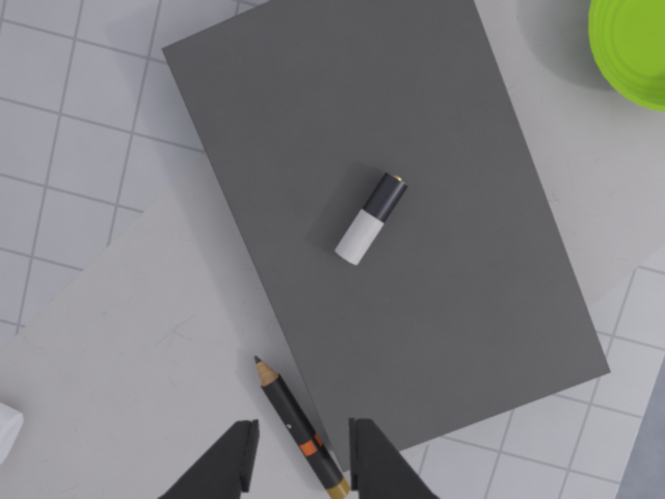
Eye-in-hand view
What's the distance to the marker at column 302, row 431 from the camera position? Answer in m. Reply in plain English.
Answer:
Along the camera's viewing axis, the marker at column 302, row 431 is 0.334 metres out.
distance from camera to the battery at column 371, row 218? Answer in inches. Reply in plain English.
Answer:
Along the camera's viewing axis, the battery at column 371, row 218 is 11.5 inches out.
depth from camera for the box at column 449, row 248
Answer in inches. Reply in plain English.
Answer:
The box at column 449, row 248 sits 12.1 inches from the camera.
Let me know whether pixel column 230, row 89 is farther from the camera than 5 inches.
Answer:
Yes
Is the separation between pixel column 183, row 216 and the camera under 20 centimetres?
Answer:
No
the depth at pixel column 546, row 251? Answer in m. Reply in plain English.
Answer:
From where the picture was taken, pixel column 546, row 251 is about 0.306 metres away.
